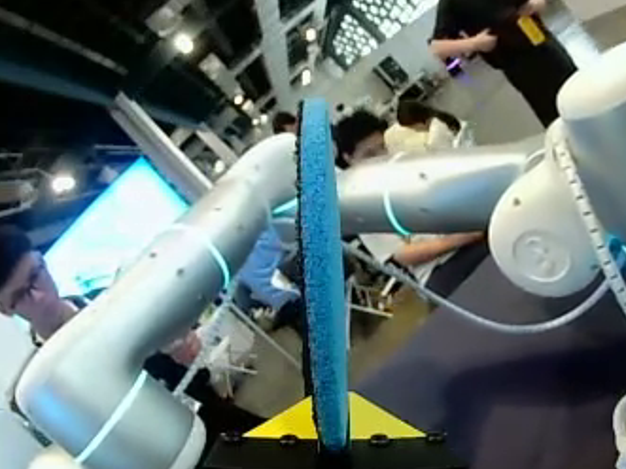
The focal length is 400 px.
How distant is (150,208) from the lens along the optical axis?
1.799 metres

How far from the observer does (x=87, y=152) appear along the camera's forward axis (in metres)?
6.077

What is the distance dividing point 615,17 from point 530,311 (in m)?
5.545

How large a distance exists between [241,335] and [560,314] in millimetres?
4475

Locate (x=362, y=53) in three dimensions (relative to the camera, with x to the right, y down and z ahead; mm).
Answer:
(877, -3381, 6863)

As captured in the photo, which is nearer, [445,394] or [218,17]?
[445,394]

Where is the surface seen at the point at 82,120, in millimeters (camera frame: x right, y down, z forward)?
(-3834, -1910, 5614)

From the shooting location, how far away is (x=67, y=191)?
19.180 ft

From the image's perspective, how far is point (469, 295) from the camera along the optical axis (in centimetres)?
89.0

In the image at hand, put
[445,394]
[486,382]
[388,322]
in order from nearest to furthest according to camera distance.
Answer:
[486,382] → [445,394] → [388,322]

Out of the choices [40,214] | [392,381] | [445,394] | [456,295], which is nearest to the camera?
[445,394]

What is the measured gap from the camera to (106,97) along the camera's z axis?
17.082 feet

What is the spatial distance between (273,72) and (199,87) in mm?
1475

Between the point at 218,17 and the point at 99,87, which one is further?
the point at 218,17

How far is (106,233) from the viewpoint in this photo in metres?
1.696

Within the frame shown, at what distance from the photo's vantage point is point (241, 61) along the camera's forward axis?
23.128 ft

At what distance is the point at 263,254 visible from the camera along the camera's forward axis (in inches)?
124.81

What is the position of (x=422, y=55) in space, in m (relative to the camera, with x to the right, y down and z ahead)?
(1.979, -3.327, 6.646)

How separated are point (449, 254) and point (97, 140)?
256.16 inches

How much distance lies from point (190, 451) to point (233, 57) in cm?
779.5

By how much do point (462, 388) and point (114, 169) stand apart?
688.7cm

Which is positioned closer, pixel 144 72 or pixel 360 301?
pixel 360 301

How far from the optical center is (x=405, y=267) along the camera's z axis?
1639mm
